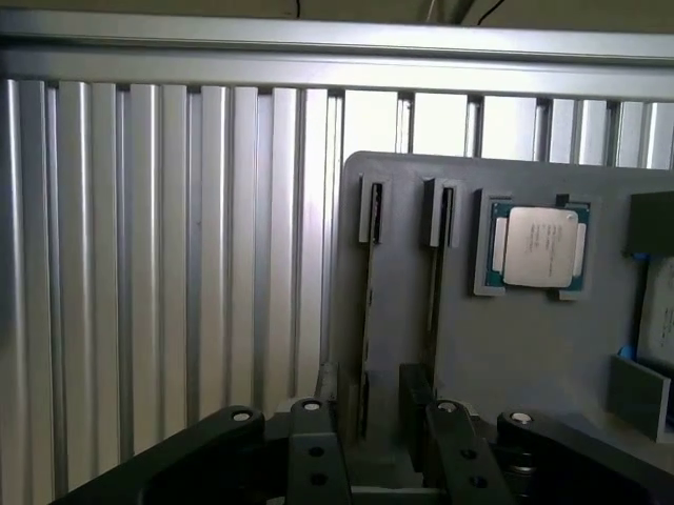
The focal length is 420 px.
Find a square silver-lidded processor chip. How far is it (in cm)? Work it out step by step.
Location: (541, 234)
Opposite edges: (536, 287), (544, 207)
Size in pixels = sqrt((544 - 536)^2 + (287 - 207)^2) = 80 px
Actual size ≈ 4.2 cm
Distance = focal length * actual size / size in pixels = 420 * 4.2 / 80 = 22.1 cm
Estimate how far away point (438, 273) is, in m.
0.220
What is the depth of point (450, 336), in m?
0.236
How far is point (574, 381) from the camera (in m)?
0.239
